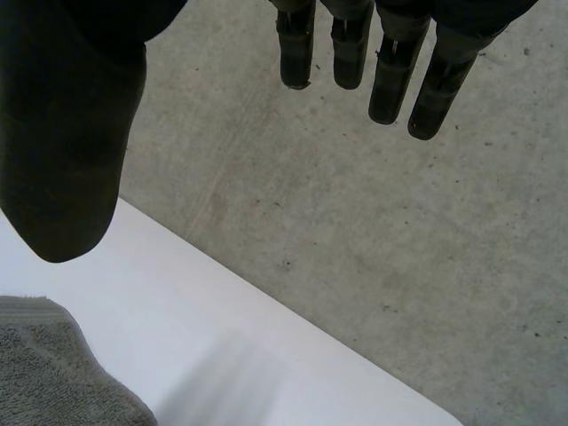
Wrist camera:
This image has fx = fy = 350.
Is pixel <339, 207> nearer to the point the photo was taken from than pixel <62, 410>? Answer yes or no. No.
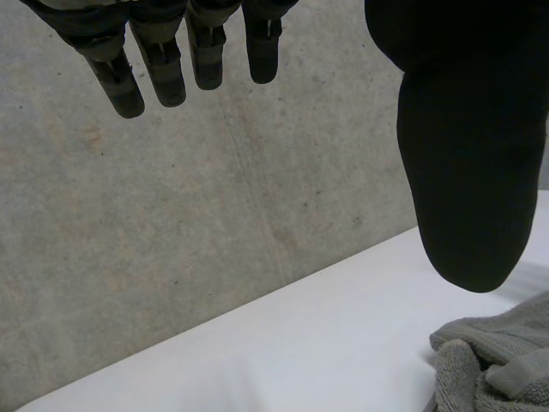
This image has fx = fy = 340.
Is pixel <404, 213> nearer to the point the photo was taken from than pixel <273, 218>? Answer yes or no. No.
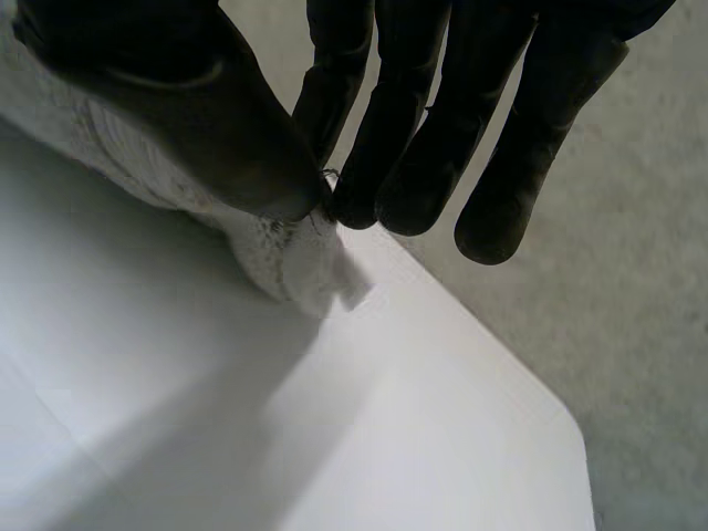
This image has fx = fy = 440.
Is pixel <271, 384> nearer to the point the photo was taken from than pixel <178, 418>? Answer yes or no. No.
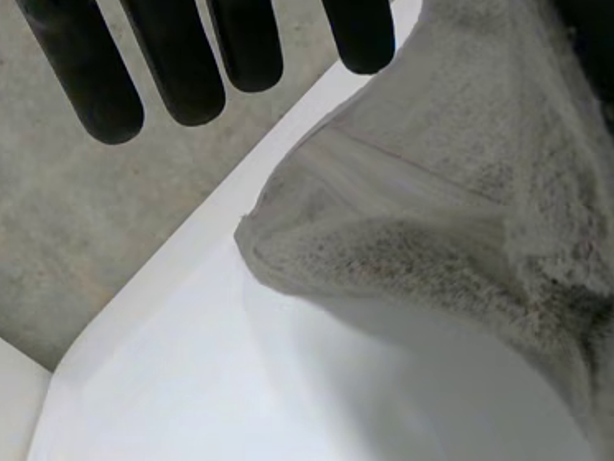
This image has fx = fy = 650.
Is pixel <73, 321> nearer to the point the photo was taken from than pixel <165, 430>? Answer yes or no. No.
